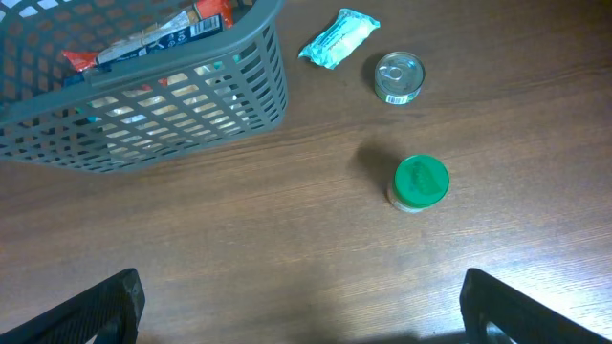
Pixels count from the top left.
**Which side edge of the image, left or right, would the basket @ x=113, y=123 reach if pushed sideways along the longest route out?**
Right

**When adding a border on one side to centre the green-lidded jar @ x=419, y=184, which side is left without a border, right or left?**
Left

